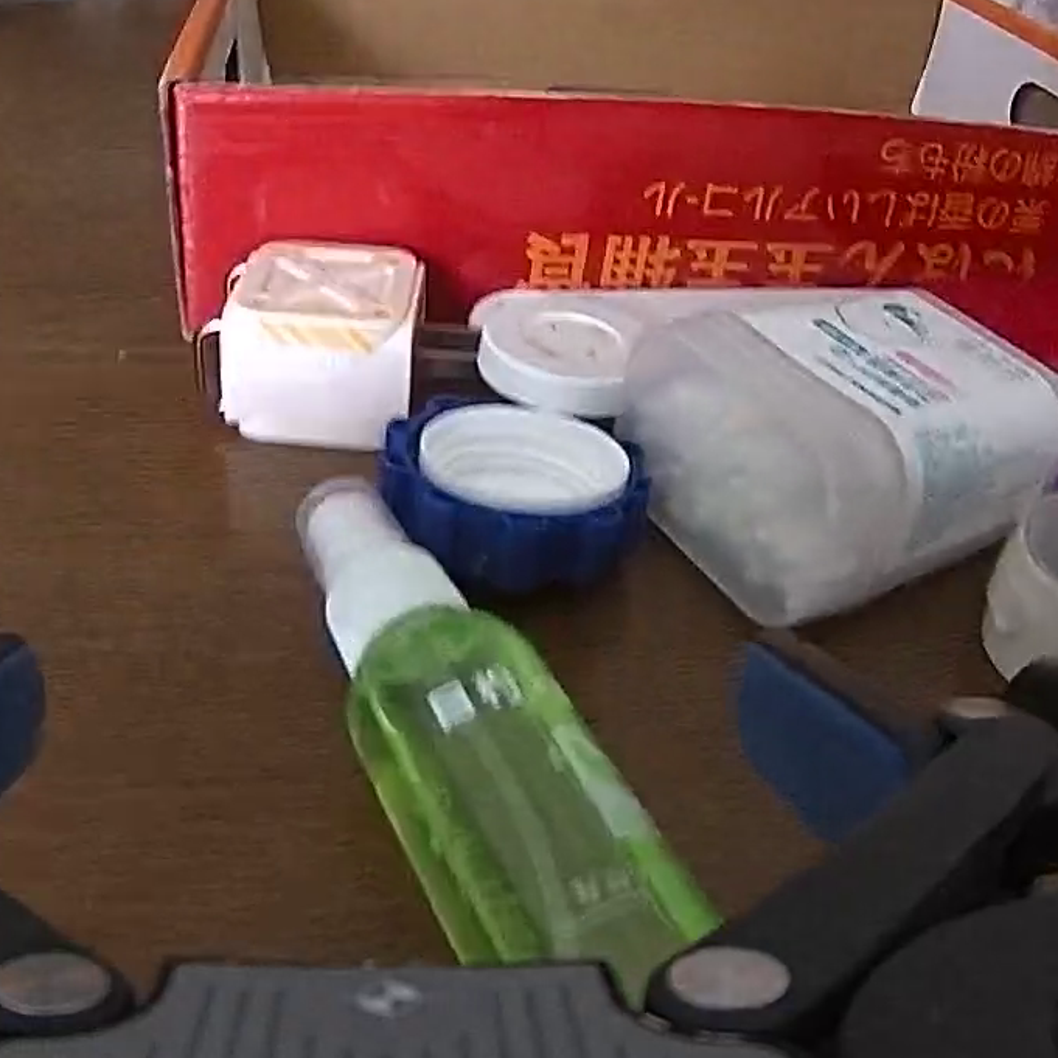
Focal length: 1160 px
(1) To reach the red box seen at 712,196, which is stationary, would the green bottle move closer to the camera or farther from the camera?
Solution: farther
(2) one word, left or right: which side of the red box seen at 712,196 is the white square case seen at 323,344 on in the picture?
Solution: left
(3) Which direction, right or left, would a robot push the red box seen at 712,196 to get it to the green bottle?
Solution: left
(4) Quick one: in the image, is the white square case seen at 323,344 right of the round white lid or left of it?
Solution: left
(5) To drag the red box seen at 712,196 across to the green bottle, does it go up or down in the image?
Solution: down
